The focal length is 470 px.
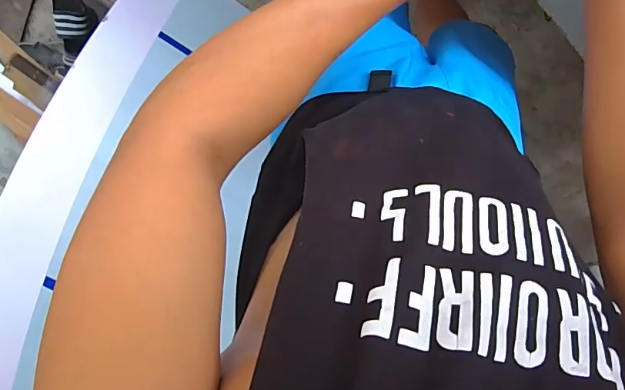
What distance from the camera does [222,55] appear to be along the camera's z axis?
302 mm

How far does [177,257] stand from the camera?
0.23 m

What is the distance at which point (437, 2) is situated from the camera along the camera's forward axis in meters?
1.04

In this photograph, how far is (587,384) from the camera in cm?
18.5

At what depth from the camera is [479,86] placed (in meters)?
0.55

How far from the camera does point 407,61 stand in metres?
0.56

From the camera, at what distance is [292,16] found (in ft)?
1.06

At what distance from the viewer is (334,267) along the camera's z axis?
24.7 centimetres
